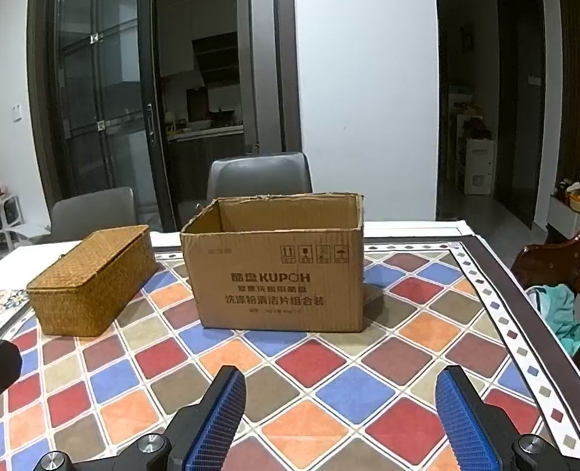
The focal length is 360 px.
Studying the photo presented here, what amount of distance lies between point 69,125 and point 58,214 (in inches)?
41.40

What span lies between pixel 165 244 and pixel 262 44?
3.855 feet

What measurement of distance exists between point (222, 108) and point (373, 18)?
108.94 inches

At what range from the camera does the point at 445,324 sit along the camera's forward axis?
1.510ft

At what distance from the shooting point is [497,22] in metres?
2.67

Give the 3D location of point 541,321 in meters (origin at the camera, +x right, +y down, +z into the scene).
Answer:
(0.361, 0.118, 0.425)

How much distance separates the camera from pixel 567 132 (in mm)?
1917

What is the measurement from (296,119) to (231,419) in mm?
1530

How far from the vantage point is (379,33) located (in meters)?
1.33

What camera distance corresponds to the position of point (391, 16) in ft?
4.24

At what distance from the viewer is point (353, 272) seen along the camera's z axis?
431mm

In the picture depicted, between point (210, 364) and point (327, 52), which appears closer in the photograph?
point (210, 364)

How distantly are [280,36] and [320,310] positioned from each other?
133.0 centimetres

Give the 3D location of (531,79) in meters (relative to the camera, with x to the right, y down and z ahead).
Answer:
(1.964, -1.398, 2.386)

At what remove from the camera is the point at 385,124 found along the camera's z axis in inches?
58.18

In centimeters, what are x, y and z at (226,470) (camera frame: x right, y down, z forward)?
(-6.8, 21.8, 29.1)

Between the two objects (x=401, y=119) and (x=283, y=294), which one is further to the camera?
(x=401, y=119)

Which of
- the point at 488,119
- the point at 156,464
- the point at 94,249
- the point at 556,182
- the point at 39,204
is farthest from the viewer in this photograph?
the point at 488,119

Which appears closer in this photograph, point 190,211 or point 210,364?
point 210,364

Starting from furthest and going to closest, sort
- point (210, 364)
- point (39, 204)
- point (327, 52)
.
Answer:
point (39, 204)
point (327, 52)
point (210, 364)

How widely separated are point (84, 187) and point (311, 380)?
2045 mm

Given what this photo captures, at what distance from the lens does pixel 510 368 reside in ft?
1.17

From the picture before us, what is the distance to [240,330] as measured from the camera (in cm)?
50.5
